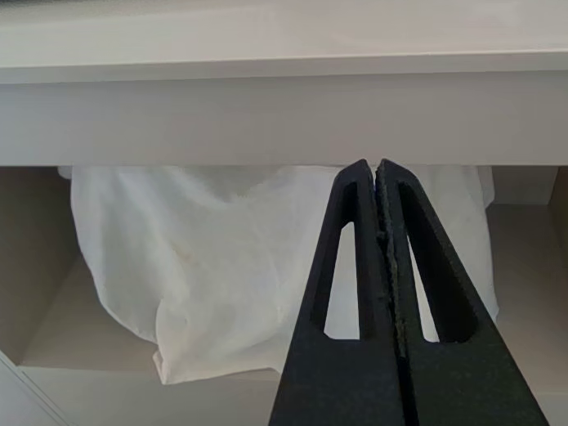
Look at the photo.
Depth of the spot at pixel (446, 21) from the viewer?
36.4 cm
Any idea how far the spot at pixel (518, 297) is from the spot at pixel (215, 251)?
45.0 cm
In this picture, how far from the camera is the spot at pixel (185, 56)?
37.6 cm
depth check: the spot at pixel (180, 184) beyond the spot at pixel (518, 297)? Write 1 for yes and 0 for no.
0
